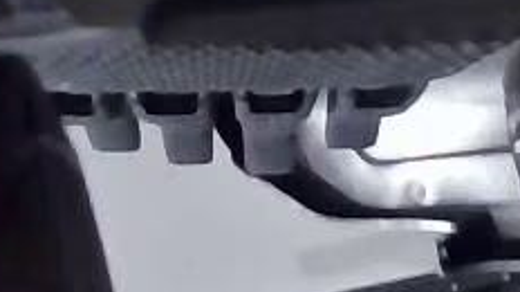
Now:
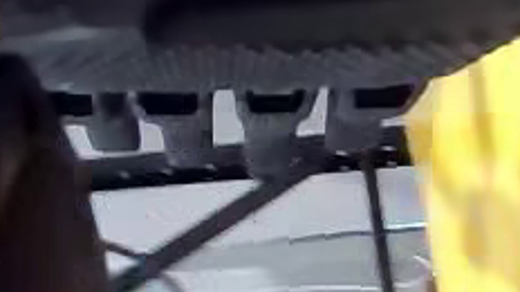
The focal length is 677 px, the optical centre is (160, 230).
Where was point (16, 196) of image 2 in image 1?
on the gripper
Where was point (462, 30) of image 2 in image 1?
on the gripper
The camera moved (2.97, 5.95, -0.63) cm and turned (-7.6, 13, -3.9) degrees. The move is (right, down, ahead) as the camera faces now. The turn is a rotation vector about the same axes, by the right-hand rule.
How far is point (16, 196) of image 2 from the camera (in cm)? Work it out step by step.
Match in image 1: it moves with the camera, so can't triangulate
Estimated depth ≈ 5.7 cm
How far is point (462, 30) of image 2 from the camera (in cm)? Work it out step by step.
Match in image 1: it moves with the camera, so can't triangulate
Estimated depth ≈ 6.9 cm
